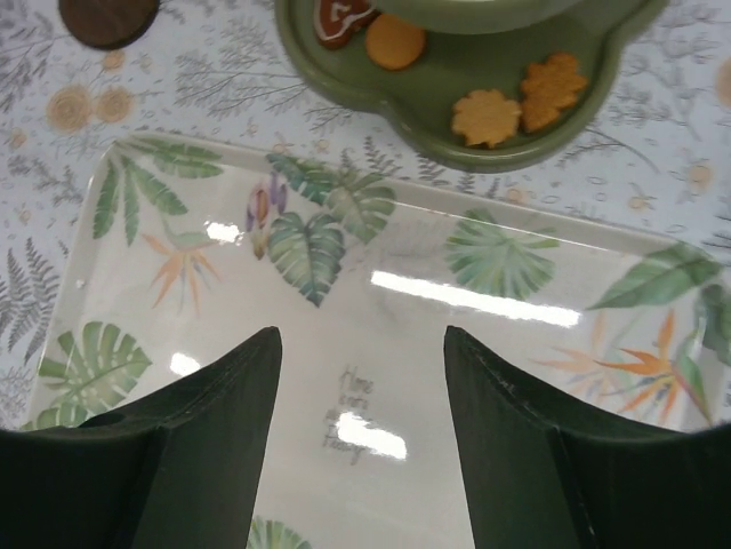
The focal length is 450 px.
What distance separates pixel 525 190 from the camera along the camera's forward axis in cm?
30.3

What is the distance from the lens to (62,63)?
1.207ft

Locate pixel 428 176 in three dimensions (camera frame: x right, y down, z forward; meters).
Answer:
(0.044, -0.072, 0.315)

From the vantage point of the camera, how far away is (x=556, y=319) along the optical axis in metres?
0.289

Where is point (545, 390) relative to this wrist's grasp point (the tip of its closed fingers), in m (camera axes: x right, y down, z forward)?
(0.038, 0.004, -0.058)

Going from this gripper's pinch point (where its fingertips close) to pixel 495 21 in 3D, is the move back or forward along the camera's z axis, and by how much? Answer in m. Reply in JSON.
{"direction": "forward", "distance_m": 0.025}

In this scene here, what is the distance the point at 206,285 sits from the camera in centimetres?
32.8

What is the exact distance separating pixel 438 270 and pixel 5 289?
0.347 m

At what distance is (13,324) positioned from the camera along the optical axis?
1.171ft

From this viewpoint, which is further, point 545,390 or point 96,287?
point 96,287

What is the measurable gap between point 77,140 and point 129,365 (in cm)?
18.8

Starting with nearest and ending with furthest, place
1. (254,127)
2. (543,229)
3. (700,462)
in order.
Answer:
(700,462), (543,229), (254,127)

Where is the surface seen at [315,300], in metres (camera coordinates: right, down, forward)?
(-0.035, 0.014, 0.314)

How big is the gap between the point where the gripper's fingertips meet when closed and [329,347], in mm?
165

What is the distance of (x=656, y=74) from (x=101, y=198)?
1.326 ft

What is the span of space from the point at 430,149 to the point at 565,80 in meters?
0.097

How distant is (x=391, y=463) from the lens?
11.71 inches

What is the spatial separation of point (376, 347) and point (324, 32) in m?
0.226

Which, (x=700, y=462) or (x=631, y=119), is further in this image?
(x=631, y=119)

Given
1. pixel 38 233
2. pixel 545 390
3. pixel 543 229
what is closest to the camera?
pixel 545 390

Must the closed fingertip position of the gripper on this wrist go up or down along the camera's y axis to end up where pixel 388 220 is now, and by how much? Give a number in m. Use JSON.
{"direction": "up", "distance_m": 0.060}

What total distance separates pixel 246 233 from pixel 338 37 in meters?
0.155

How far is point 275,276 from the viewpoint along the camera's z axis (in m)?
0.320

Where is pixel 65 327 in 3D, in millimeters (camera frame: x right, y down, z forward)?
(-228, 36, 337)

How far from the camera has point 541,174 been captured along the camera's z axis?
30.2 cm

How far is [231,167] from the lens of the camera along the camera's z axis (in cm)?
33.3

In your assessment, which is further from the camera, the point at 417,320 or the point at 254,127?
the point at 254,127
